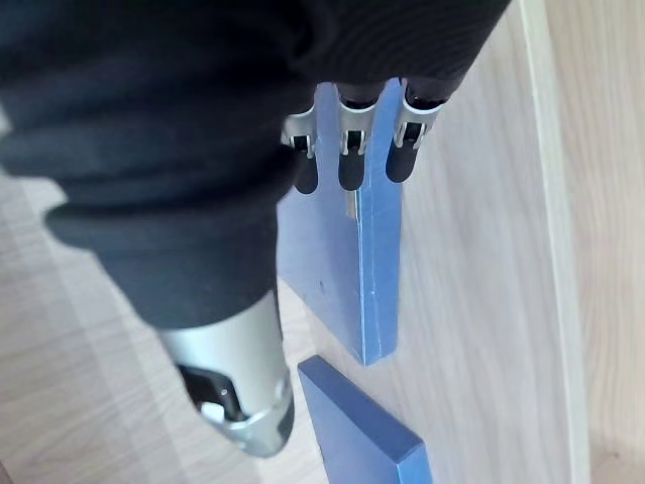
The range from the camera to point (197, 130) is 0.05 m.
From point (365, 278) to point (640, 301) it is 0.46 m.
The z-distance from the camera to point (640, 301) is 0.43 m.
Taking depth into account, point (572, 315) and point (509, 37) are 0.13 m apart.
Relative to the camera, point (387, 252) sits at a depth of 0.22 m.
